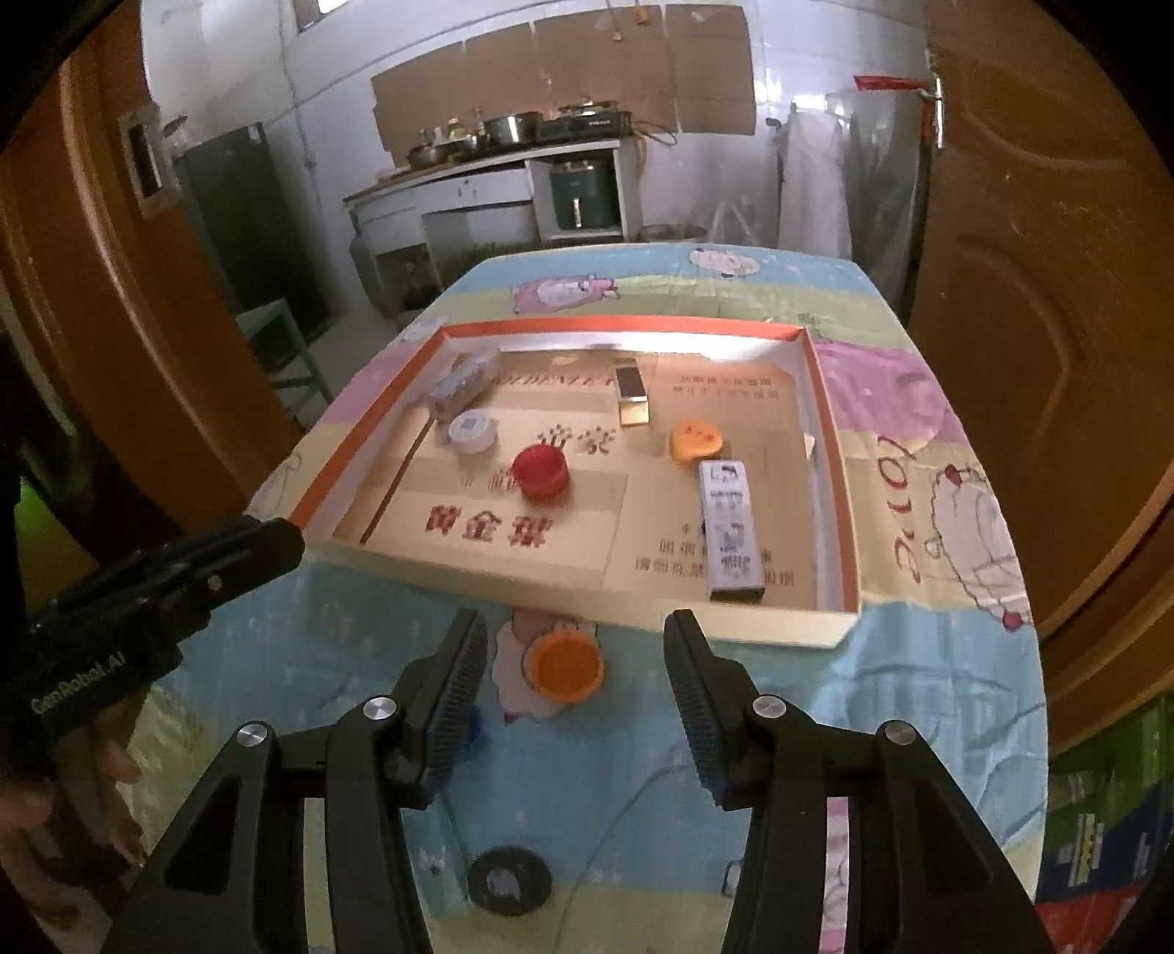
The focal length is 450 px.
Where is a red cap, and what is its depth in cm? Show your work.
Pixel: (540, 472)
Edges: (517, 483), (565, 459)
Span in the image = sqrt((565 - 517)**2 + (483 - 459)**2) = 54 px
Physical span ~ 3.0 cm
Depth = focal length * physical span / span in the image = 450 * 3.0 / 54 = 25.0 cm
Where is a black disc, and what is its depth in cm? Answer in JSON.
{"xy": [508, 881], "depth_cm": 11.9}
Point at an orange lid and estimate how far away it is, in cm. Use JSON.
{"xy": [563, 664], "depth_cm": 18.0}
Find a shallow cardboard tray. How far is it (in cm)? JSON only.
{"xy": [367, 439], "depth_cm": 29.3}
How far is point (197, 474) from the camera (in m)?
0.256
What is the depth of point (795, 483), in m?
0.229
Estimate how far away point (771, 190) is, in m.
1.469
